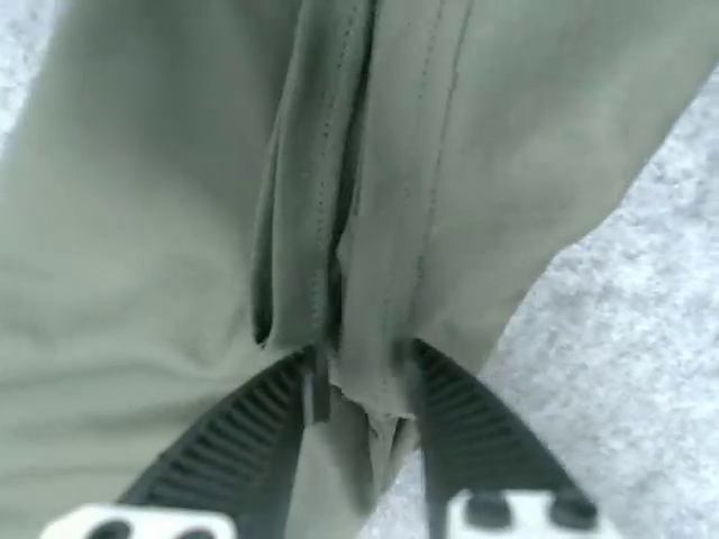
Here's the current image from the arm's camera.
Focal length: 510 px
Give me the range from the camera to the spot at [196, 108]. Around 0.123 meters.
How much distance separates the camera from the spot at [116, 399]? Around 0.152 meters.
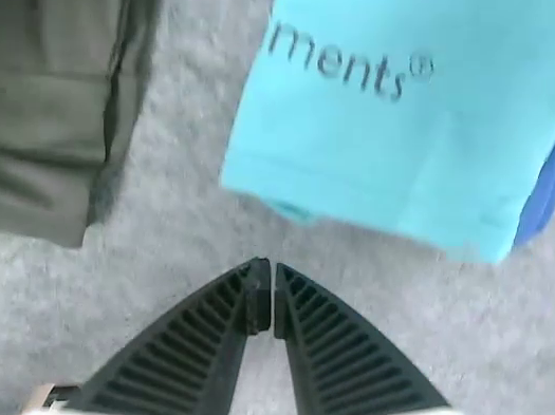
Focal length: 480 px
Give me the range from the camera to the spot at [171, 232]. Around 0.258 meters.
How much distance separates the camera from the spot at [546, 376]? Around 0.295 meters.
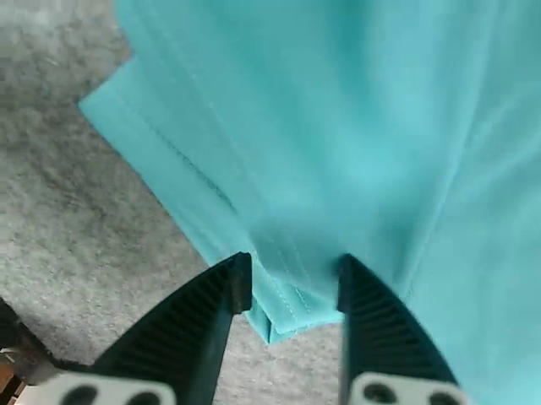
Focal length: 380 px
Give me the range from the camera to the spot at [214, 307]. Around 0.103 meters.
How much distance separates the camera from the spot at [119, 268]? Around 0.170 meters.
